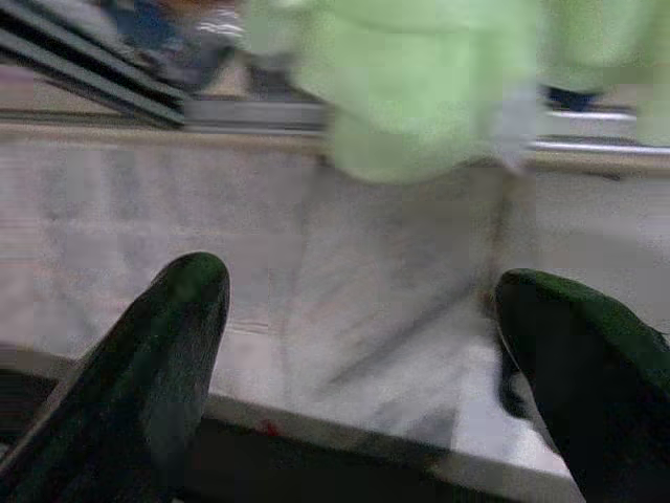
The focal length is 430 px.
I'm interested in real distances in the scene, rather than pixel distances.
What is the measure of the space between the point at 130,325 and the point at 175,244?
0.736m

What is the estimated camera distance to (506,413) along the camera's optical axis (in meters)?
0.632

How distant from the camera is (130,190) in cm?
74.2

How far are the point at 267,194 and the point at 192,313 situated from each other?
650 millimetres

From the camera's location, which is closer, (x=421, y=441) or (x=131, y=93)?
(x=131, y=93)

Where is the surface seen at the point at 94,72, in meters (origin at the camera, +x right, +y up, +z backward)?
(-0.286, 0.212, -0.494)

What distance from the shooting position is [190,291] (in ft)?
0.254

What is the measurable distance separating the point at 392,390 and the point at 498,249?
10.80 inches

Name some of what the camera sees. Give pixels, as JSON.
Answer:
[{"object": "green cloth", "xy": [419, 73]}]

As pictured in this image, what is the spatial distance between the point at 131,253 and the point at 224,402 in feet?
1.033

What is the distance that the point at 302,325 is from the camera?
0.703m

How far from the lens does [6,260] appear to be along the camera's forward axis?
839 millimetres

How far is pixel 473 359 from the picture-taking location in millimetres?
634

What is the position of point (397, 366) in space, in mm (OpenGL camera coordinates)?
(92, -178, -666)

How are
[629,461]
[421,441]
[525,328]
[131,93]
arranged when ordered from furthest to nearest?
1. [421,441]
2. [131,93]
3. [525,328]
4. [629,461]

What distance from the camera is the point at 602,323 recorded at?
0.226 ft

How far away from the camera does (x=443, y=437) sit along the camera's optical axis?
2.165 ft

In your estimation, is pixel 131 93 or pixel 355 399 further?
pixel 355 399
